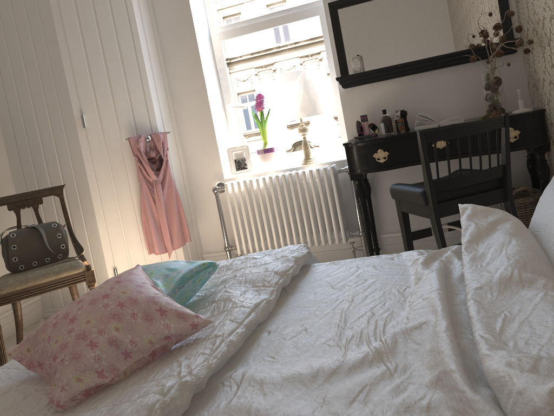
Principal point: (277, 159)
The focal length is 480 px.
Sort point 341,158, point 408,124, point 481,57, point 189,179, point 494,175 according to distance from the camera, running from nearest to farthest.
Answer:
point 494,175, point 481,57, point 408,124, point 341,158, point 189,179

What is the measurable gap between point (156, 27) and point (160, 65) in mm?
287

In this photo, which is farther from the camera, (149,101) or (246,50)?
(246,50)

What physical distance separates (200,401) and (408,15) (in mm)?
2694

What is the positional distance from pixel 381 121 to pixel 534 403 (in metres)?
2.48

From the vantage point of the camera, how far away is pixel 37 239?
2.60m

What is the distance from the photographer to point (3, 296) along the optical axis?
240 cm

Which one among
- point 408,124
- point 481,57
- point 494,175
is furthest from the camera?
point 408,124

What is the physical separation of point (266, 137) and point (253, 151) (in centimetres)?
26

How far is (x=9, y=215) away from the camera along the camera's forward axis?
10.5 ft

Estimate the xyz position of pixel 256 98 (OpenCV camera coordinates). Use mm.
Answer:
(-147, -442, 3465)

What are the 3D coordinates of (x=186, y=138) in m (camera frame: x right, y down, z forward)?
(-0.68, -0.16, 3.58)

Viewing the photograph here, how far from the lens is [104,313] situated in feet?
3.56

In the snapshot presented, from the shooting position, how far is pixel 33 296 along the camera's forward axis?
2.46 m

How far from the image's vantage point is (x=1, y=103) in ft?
10.6

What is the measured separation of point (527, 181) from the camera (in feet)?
9.63

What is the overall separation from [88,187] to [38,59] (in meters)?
0.90

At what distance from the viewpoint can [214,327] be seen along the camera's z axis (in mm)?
1159

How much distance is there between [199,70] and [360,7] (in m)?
1.22

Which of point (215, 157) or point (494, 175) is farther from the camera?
point (215, 157)

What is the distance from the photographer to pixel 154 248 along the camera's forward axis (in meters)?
3.20

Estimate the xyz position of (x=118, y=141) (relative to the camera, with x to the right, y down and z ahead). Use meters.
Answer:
(-1.06, -0.13, 3.19)

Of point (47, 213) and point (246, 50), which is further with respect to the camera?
point (246, 50)
